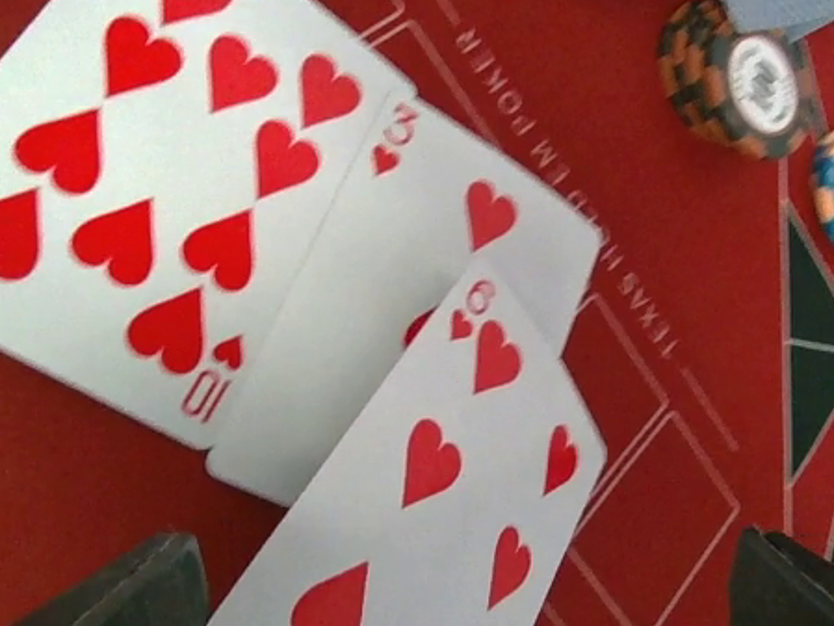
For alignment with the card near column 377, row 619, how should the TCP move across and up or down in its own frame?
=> 15 mm to the left; 31 mm down.
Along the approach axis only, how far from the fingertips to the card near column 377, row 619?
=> 20 mm.
